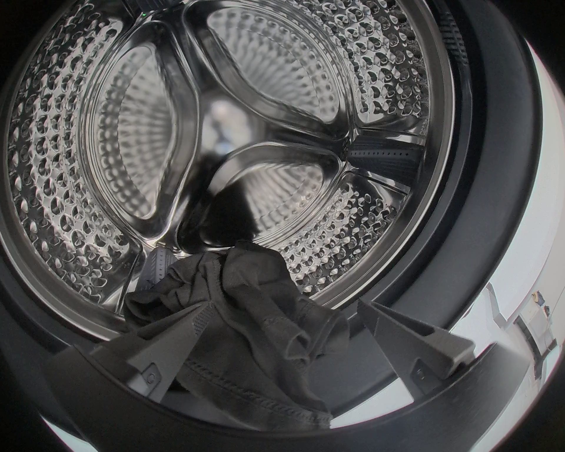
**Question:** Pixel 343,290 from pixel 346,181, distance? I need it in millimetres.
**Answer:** It comes to 259 mm.

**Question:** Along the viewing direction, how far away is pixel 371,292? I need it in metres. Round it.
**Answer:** Pixel 371,292 sits about 0.11 m away.

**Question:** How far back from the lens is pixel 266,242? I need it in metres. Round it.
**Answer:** About 0.33 m from the camera.

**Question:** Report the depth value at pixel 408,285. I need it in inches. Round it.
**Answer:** Roughly 4 in.

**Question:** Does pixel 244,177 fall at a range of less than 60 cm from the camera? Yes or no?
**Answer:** Yes.

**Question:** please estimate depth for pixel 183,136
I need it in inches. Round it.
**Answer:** The depth is 7 in.

